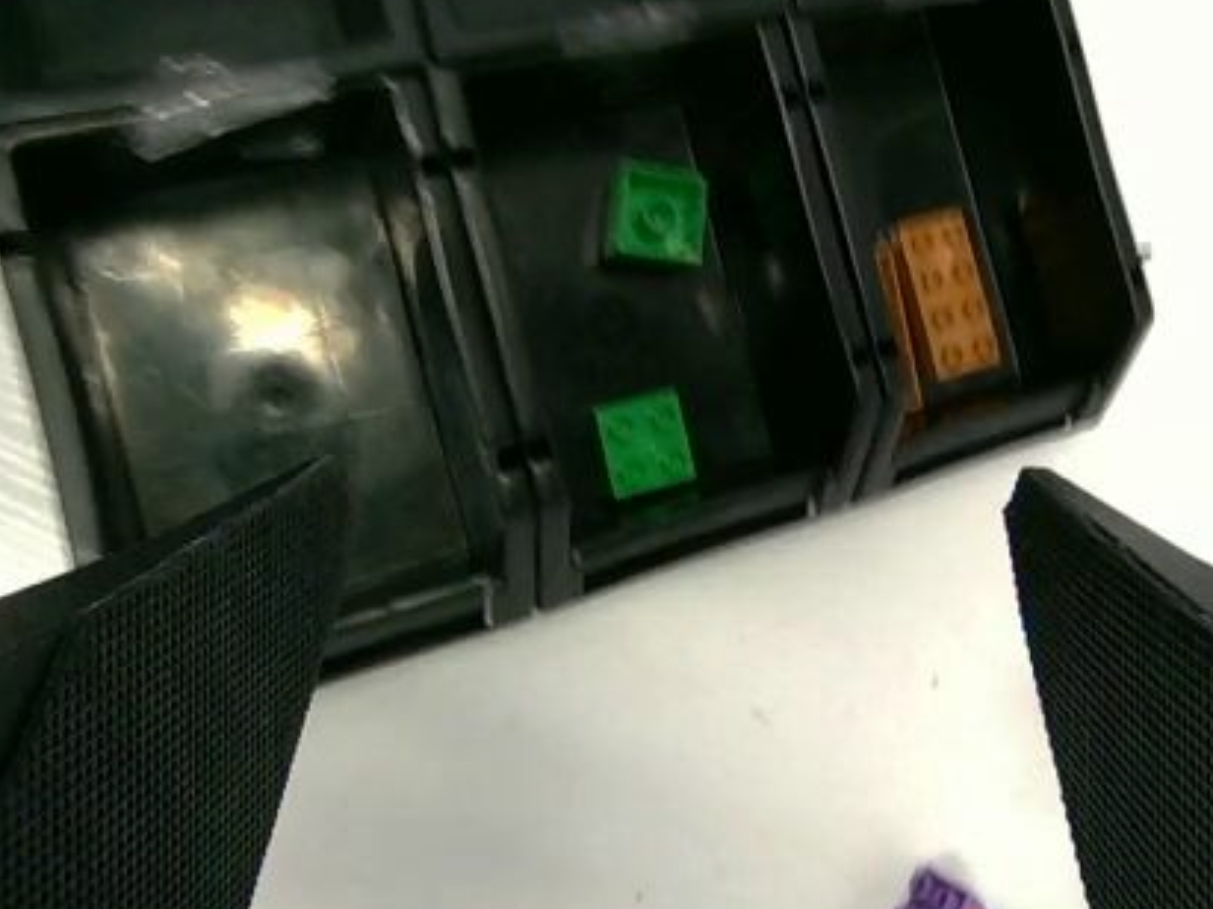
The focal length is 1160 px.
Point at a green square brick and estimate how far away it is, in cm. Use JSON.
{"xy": [644, 432], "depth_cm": 41.2}
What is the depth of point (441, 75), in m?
0.340
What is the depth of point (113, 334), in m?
0.371
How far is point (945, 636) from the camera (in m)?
0.473
